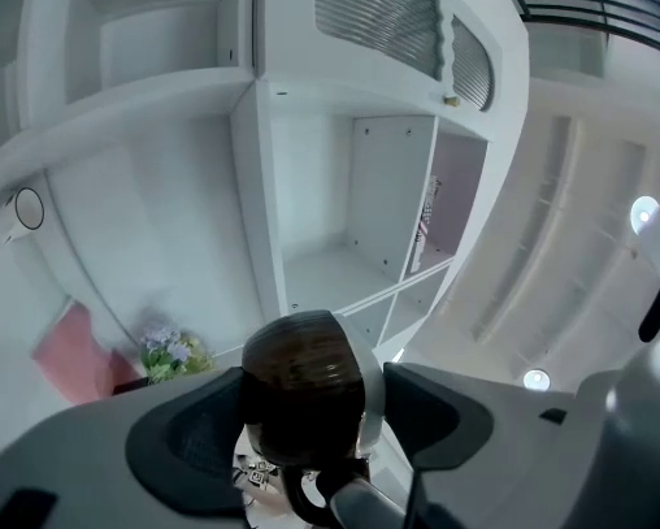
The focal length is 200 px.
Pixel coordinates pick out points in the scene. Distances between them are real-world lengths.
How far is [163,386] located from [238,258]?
48.5 cm

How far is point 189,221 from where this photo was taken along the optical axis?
391 mm

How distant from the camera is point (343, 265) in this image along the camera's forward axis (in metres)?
0.582

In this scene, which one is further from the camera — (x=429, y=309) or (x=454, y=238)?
(x=429, y=309)

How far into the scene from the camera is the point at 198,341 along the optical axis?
1.684 feet

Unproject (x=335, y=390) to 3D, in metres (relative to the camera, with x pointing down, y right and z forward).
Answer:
(0.064, 0.004, 0.089)

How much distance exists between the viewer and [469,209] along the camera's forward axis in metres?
0.587

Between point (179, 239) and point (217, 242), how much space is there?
9.4 centimetres

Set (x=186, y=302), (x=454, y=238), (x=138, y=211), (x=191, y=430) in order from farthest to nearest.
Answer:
(x=454, y=238), (x=186, y=302), (x=138, y=211), (x=191, y=430)

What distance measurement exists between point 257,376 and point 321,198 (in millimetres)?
528

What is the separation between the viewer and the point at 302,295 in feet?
1.518

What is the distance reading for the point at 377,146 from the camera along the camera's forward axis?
0.448 metres

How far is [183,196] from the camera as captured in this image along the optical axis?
361mm

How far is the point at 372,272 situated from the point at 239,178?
418 mm

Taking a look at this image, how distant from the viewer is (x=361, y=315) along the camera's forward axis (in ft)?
2.331

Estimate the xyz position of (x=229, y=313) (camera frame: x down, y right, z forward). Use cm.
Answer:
(15.9, -32.4, 57.0)

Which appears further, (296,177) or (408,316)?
(408,316)

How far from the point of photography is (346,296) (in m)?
0.466

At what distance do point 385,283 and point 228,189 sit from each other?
0.462 meters

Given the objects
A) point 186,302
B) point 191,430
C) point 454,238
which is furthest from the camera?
point 454,238

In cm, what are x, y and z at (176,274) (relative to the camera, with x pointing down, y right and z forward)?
(2.4, -40.1, 42.3)

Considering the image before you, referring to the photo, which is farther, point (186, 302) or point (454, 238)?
point (454, 238)

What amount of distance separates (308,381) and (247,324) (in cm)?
62.8
